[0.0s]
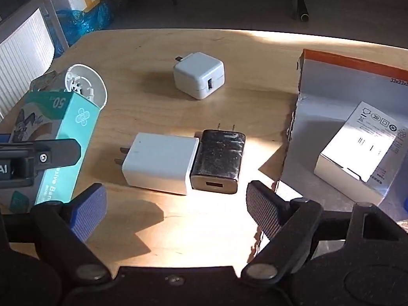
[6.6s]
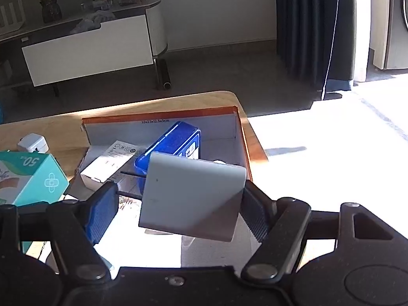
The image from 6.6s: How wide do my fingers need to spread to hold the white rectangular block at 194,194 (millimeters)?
39 mm

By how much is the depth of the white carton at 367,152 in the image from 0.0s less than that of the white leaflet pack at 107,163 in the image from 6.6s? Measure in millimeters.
173 mm

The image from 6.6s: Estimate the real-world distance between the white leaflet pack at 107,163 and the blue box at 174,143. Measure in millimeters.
93 mm

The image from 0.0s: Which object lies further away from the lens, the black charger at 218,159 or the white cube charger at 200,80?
the white cube charger

